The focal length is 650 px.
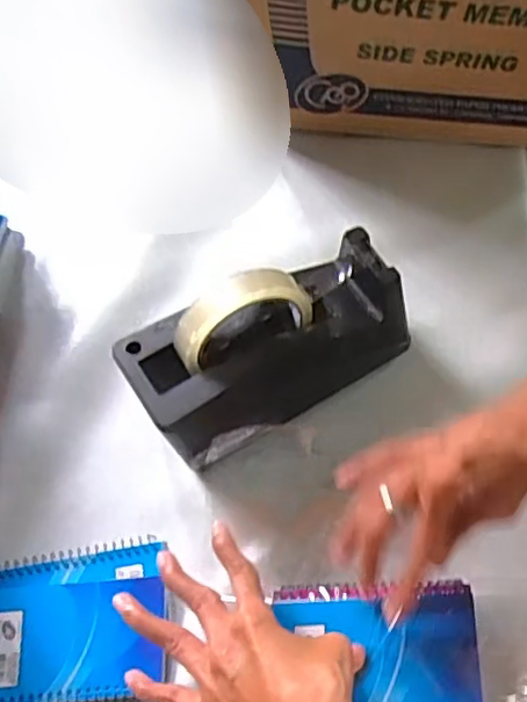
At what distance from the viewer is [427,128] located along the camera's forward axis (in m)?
0.621

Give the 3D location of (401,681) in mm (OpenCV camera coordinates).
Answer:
(85, 205, 359)

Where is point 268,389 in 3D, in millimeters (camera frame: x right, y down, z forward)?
(10, 33, 471)

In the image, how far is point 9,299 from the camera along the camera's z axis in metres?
0.609

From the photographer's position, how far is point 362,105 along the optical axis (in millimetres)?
615

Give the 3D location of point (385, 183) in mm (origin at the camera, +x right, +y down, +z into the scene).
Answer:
(147, -174, 752)

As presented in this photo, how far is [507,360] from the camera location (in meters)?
0.523

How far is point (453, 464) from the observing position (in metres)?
0.330

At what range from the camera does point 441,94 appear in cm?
58.6

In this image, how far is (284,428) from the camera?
1.645ft

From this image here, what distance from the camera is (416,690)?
0.354 meters

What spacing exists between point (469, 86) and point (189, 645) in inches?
19.38

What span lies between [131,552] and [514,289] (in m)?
0.380

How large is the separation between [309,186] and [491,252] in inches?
6.99

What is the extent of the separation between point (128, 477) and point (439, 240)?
33.2 cm

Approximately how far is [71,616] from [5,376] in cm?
20.7

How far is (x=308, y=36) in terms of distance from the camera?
22.53 inches
